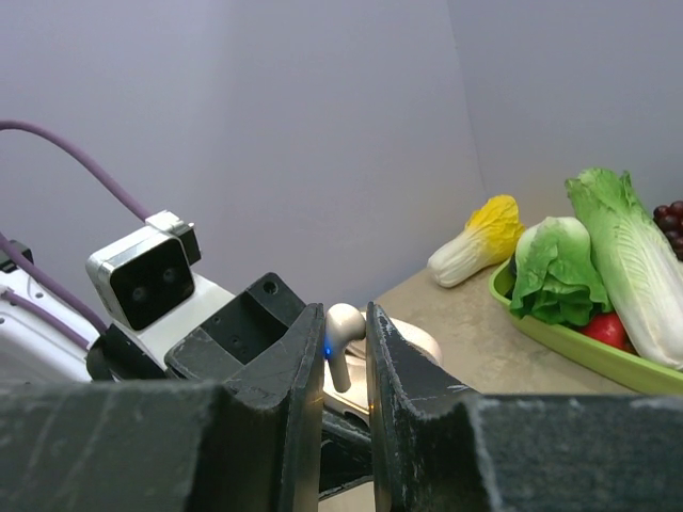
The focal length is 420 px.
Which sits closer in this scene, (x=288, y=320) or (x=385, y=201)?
(x=288, y=320)

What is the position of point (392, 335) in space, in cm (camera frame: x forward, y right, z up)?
(11.0, 1.1, -1.9)

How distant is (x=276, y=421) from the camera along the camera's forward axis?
4.6 centimetres

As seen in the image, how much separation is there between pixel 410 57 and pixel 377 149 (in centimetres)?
18.4

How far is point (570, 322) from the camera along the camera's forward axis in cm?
52.2

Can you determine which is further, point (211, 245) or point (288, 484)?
point (211, 245)

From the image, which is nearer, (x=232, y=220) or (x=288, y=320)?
(x=288, y=320)

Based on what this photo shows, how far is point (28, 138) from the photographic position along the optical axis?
1.905ft

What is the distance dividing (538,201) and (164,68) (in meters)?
0.71

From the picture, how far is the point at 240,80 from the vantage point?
67.5 cm

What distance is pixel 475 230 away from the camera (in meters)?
0.79

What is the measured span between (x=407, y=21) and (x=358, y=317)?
79.1cm

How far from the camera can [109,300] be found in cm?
20.7

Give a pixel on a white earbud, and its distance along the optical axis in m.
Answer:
(344, 328), 0.136 m

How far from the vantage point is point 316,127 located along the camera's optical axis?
753mm

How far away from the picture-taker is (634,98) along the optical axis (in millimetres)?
590

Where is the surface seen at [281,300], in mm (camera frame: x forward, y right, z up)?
(233, -38, -21)

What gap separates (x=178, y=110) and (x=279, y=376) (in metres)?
0.67
